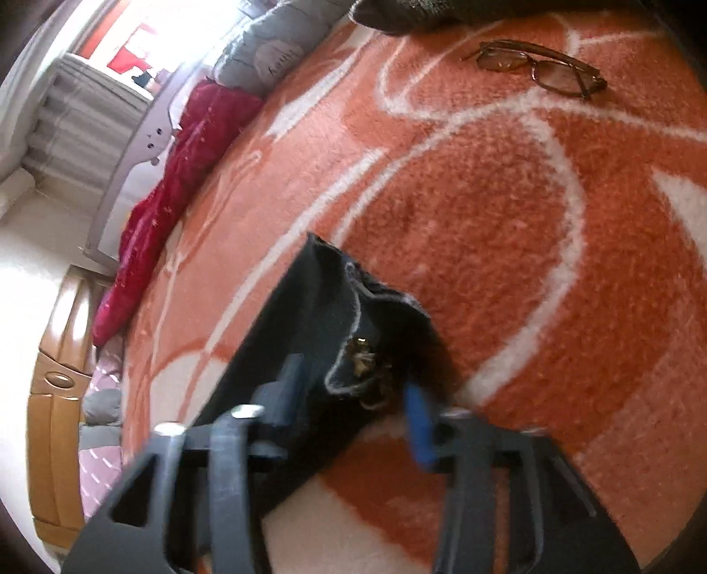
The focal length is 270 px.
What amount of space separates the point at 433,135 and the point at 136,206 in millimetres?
1731

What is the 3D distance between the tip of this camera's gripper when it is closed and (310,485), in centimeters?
8.6

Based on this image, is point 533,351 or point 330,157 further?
point 330,157

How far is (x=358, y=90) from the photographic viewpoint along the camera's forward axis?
0.948ft

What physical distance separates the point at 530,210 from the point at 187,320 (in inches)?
18.21

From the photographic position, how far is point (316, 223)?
226mm

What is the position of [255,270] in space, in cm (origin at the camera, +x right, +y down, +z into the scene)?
(-10.1, -2.3, 27.6)

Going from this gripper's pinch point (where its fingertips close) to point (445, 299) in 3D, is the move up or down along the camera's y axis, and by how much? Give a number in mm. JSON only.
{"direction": "up", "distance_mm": 33}

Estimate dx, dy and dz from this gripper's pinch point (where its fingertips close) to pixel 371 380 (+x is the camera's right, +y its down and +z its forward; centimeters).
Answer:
(0.8, 0.1, -1.6)

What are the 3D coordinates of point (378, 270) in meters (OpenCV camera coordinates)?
(0.016, -0.013, 0.161)

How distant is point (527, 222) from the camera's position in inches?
4.25

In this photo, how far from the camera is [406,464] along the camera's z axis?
0.108m

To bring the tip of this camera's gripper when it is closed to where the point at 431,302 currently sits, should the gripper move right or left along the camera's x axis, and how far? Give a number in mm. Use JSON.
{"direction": "right", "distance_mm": 39}

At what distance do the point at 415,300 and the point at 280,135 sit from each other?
41.8cm

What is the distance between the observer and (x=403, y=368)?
0.118 m

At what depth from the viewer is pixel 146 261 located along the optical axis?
0.810 metres

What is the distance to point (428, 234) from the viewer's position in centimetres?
14.6

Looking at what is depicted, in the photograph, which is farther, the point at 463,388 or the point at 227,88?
the point at 227,88

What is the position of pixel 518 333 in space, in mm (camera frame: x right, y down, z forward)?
(70, 17, 98)

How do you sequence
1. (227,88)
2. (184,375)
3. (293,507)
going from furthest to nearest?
1. (227,88)
2. (184,375)
3. (293,507)

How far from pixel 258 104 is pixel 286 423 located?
0.845 meters

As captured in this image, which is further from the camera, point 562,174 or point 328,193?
point 328,193

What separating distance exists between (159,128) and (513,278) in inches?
68.54

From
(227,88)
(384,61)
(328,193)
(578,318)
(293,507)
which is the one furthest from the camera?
(227,88)

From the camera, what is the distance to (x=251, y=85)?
63.1 cm

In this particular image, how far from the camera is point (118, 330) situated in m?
0.963
